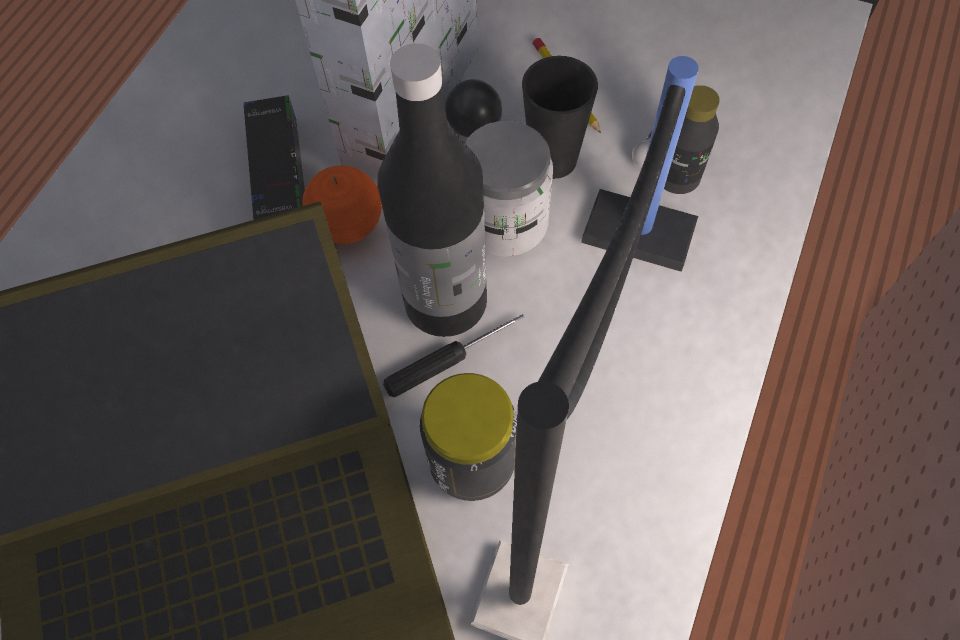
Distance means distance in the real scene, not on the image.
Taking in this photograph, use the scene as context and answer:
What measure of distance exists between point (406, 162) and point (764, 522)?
982 millimetres

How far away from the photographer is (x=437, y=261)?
0.63 metres

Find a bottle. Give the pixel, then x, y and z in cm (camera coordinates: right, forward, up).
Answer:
(694,141), at (19.0, 74.5, 15.8)

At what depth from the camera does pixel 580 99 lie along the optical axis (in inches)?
30.75

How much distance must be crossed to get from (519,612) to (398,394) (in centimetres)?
20.3

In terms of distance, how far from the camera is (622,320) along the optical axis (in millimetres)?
756

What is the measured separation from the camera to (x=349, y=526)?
2.185 feet

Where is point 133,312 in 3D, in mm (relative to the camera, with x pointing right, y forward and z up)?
(-250, 607, 5)

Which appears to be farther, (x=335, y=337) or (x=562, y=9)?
(x=562, y=9)

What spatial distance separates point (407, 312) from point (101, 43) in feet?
4.57

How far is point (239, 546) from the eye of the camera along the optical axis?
2.168 feet

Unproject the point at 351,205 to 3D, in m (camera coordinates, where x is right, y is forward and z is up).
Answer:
(-0.114, 0.746, 0.102)

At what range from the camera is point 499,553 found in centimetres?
65.2

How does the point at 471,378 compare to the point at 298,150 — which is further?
the point at 298,150

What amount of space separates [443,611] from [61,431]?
1.046ft

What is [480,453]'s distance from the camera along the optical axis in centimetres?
59.0

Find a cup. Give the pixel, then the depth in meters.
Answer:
[560,93], 0.790 meters

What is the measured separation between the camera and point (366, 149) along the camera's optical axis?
0.77 metres

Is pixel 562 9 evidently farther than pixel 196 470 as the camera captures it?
Yes
